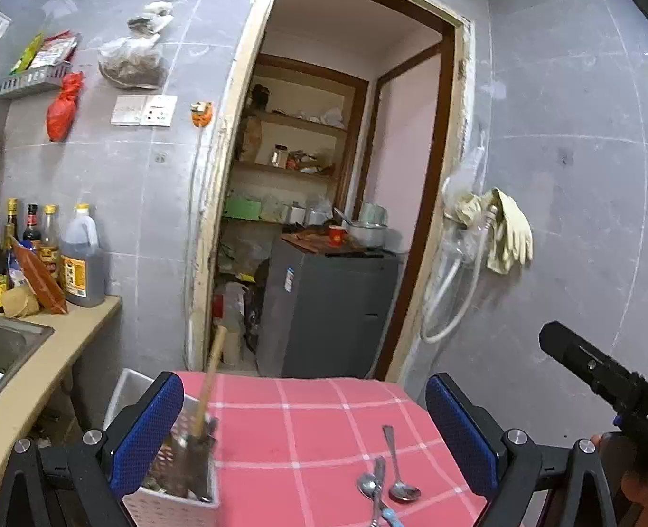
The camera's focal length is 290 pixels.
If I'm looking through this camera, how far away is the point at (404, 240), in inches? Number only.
55.3
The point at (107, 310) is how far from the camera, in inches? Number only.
22.3
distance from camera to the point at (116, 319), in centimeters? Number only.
65.9
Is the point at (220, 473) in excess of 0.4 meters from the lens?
no
